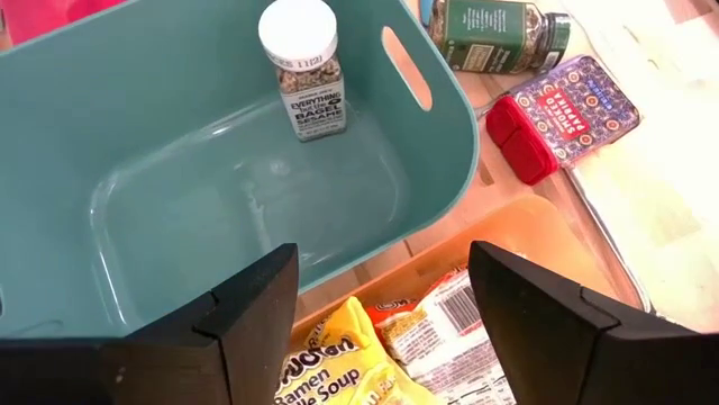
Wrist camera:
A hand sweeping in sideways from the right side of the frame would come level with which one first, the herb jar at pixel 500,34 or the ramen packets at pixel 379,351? the herb jar
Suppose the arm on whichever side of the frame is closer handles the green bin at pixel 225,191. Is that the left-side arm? yes
